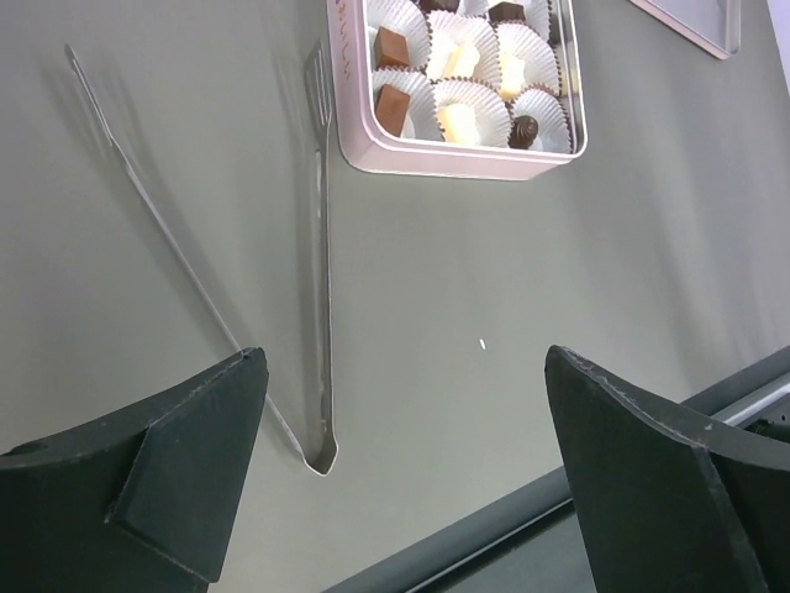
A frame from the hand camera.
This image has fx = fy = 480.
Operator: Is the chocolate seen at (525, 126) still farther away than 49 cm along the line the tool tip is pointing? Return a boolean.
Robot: False
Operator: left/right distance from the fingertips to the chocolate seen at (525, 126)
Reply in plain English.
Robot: 9.6 cm to the right.
